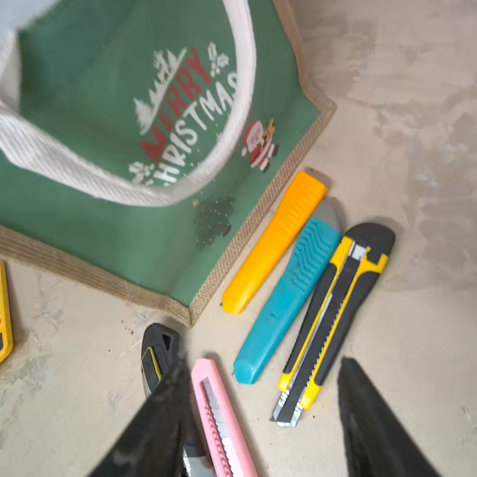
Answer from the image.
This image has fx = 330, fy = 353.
- If you guide a person facing the camera toward the yellow-and-black cutter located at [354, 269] by clock directions, with 12 straight ahead, is it closer to 3 o'clock or 9 o'clock?
- 9 o'clock.
- If the gripper needs to reach the yellow-and-black cutter, does it go right or left from the camera's viewpoint?
- Right.
